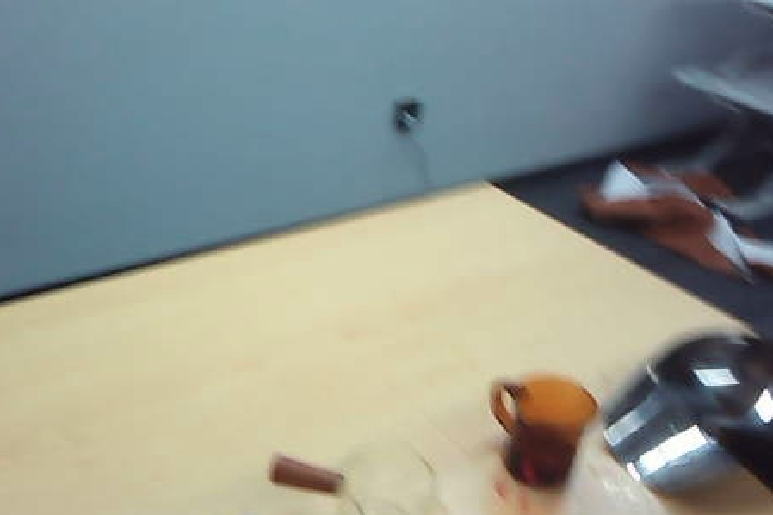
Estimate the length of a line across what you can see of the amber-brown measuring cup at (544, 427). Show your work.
Real size ≈ 7.7 cm
Edge pixels: (544, 376), (544, 486)
Apparent size = 486 - 376 = 110 px
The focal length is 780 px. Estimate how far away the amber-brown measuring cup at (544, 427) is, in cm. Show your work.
Depth = focal length * real size / apparent size = 780 * 7.7 / 110 = 54.6 cm
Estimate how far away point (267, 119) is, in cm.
215.4
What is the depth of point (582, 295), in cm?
78.5
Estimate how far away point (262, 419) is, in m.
0.609
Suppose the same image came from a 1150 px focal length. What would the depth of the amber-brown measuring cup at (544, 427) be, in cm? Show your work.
Depth = focal length * real size / apparent size = 1150 * 7.7 / 110 = 80.5 cm
